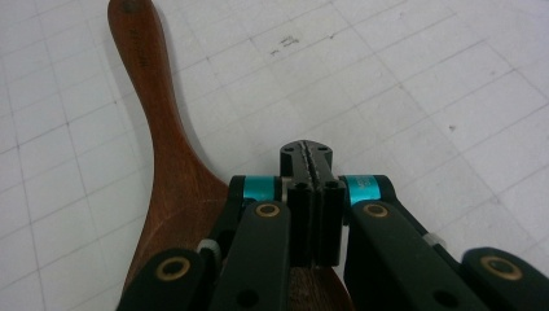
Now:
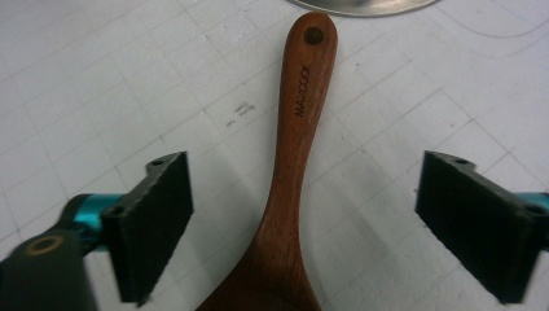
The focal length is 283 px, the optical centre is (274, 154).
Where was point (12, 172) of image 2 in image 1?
[68, 76]
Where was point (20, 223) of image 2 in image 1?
[69, 118]
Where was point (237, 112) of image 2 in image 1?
[282, 43]
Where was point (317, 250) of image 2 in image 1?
[348, 169]
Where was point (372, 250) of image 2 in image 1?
[402, 175]
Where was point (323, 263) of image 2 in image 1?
hidden
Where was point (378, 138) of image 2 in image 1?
[417, 77]
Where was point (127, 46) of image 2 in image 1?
out of view
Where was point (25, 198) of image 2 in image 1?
[76, 98]
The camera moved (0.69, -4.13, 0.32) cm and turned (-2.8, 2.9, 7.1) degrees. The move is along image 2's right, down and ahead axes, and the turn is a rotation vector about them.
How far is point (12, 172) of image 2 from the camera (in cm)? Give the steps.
In image 1: (68, 76)
Lens distortion: small
Corrected for the turn = (68, 76) rotated by (2.8, -2.9, -7.1) degrees = (33, 86)
Shift in y = 86 - 172 = -86 px
Pixels from centre = 86 - 154 = -68 px
Depth = (focal length × move down - pixels from centre × move ahead) / shift = (283 × (-4.13) - (-68) × 0.32) / (-86) = (-1168.79 - (-21.76)) / (-86) = -1147.03 / (-86) = 13.3 cm
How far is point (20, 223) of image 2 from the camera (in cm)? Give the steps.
In image 1: (69, 118)
Lens distortion: small
Corrected for the turn = (69, 118) rotated by (2.8, -2.9, -7.1) degrees = (41, 130)
Shift in y = 130 - 223 = -93 px
Pixels from centre = 130 - 154 = -24 px
Depth = (focal length × move down - pixels from centre × move ahead) / shift = (283 × (-4.13) - (-24) × 0.32) / (-93) = (-1168.79 - (-7.68)) / (-93) = -1161.11 / (-93) = 12.5 cm
